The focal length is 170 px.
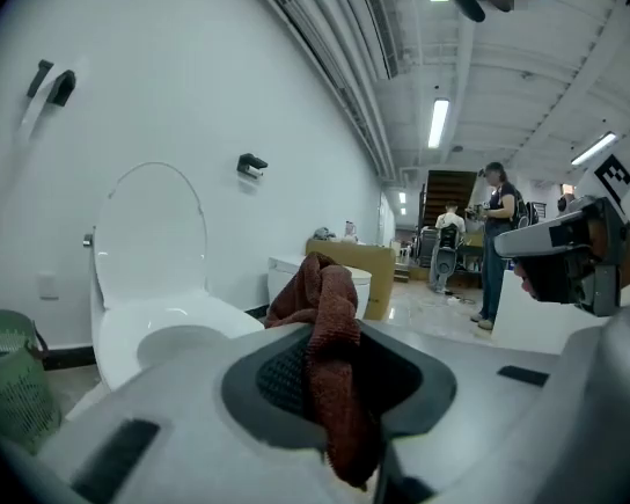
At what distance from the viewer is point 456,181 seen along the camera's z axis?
347.4cm

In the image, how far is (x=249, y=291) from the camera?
1.25m

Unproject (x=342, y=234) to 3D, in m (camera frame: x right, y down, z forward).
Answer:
(0.402, -0.257, 2.557)

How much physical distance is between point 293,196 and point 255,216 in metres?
0.45

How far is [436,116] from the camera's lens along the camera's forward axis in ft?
5.34

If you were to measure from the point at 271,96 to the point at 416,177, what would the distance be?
13.410ft

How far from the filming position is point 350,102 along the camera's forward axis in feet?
6.31

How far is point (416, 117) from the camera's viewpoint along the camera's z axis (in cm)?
213.0

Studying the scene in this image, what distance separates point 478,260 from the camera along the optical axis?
2645mm

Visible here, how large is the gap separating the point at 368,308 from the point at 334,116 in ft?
7.53

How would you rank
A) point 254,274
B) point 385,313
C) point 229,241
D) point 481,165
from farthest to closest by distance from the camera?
point 481,165, point 385,313, point 254,274, point 229,241

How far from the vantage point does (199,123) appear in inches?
28.13

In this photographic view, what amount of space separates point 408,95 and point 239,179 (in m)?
2.64

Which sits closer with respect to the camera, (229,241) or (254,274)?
(229,241)

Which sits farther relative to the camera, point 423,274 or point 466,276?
point 423,274

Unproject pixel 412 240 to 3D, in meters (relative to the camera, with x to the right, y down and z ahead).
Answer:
(2.507, -0.267, 4.069)

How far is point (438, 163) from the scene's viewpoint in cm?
311.7

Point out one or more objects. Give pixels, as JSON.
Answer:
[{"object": "cloth", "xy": [331, 356]}]
